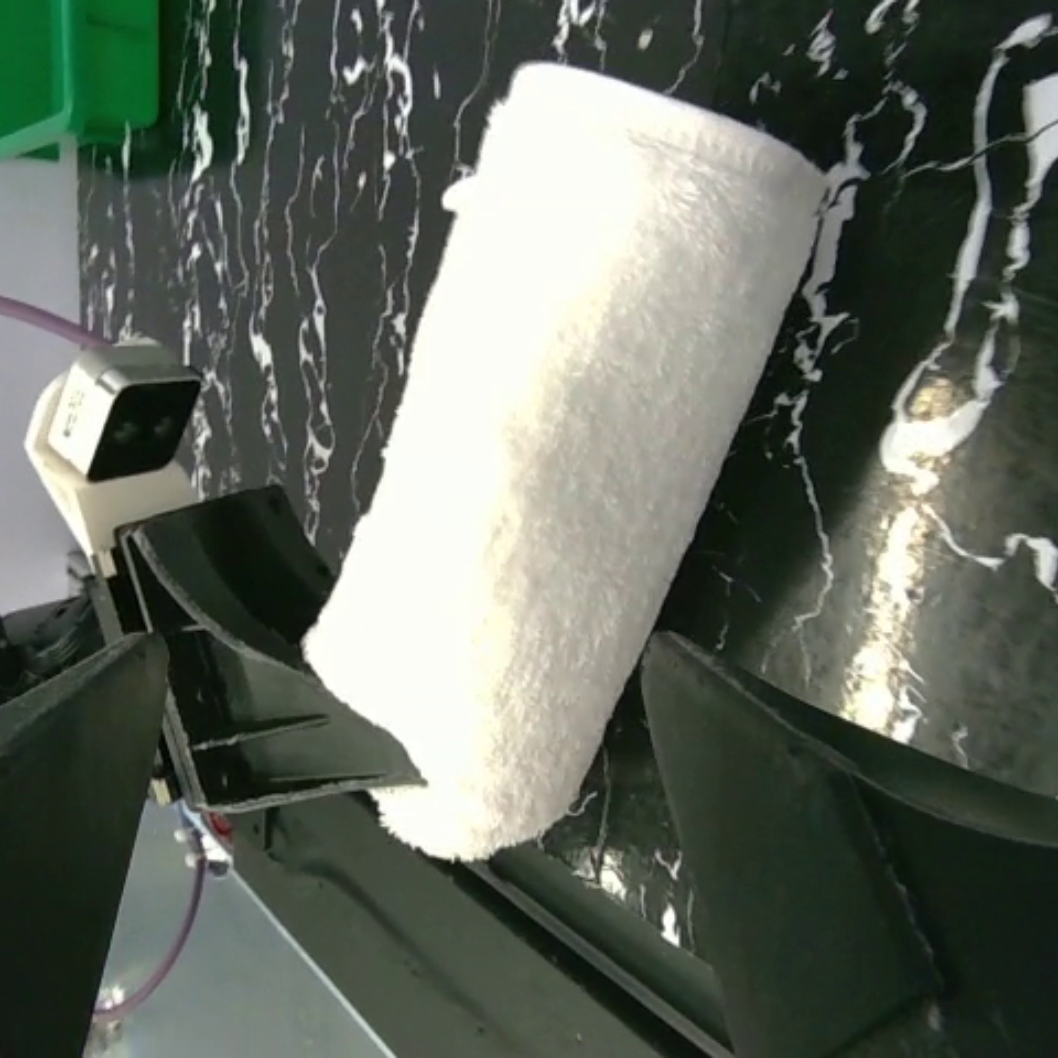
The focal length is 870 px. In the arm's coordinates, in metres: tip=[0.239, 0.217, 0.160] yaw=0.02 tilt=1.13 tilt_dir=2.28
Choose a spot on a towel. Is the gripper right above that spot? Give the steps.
Towel: at (631, 236)
Spot straight below the gripper: (832, 575)
Gap right in the picture ≈ -0.008 m
Gap up in the picture ≈ 0.081 m
Picture right, in the arm's axes = (cos(yaw), sin(yaw)) = (cos(0.02), sin(0.02)) = (1.000, 0.020)
Picture up, in the arm's axes = (-sin(yaw), cos(yaw)) = (-0.020, 1.000)
Move = gap right * picture right + gap up * picture up = -0.008 * (1.000, 0.020) + 0.081 * (-0.020, 1.000) = (-0.010, 0.081) m
New position = tip + move = (0.239, 0.217) + (-0.010, 0.081) = (0.229, 0.298) m
Length of the move = sqrt((-0.010)^2 + 0.081^2) = 0.082 m
Lined up (within 0.02 m)? 0.082 >= 0.02, so no
